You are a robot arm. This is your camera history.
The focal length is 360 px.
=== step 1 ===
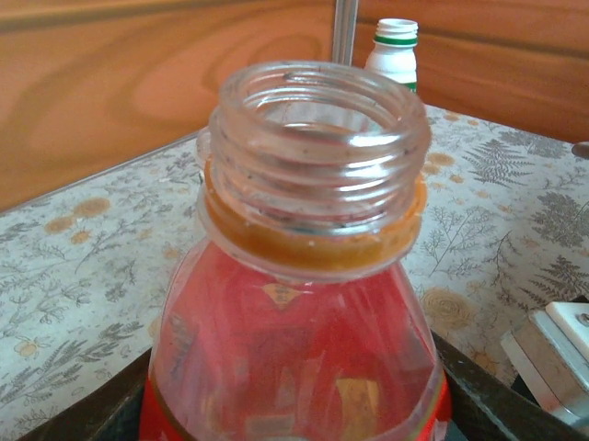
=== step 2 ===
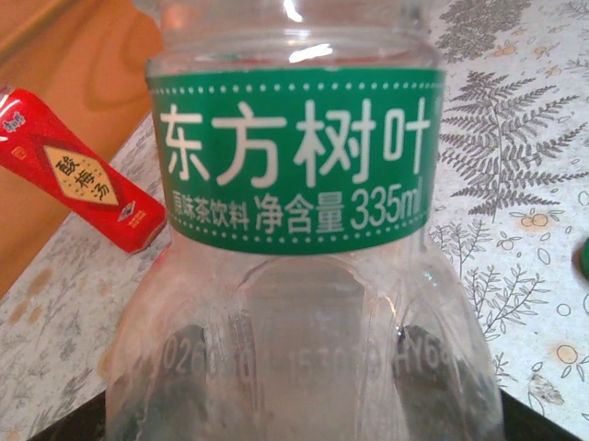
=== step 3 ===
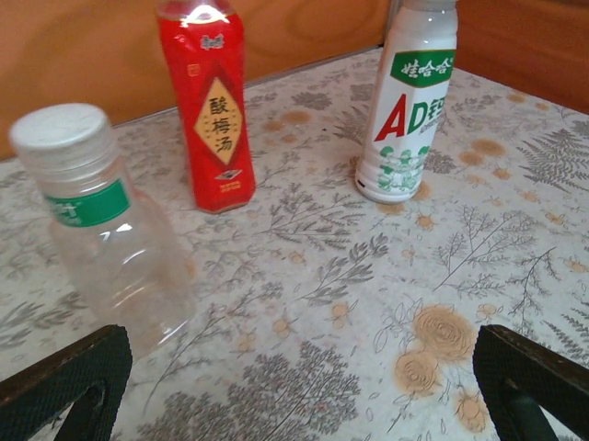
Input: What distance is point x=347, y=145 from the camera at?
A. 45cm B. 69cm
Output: A
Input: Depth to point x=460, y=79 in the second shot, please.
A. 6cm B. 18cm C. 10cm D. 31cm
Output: D
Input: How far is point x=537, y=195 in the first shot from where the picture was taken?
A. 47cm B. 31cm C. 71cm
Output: A
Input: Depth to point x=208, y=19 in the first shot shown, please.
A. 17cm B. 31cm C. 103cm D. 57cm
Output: D
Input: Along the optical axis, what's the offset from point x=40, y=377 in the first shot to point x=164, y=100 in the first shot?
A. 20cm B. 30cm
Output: B
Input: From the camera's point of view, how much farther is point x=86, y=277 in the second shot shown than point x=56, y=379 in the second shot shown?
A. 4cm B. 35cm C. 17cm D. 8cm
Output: D
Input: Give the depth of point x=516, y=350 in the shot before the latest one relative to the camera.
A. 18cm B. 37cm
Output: A
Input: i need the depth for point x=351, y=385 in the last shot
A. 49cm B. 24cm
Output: B
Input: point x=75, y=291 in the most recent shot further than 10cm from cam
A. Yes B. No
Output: A
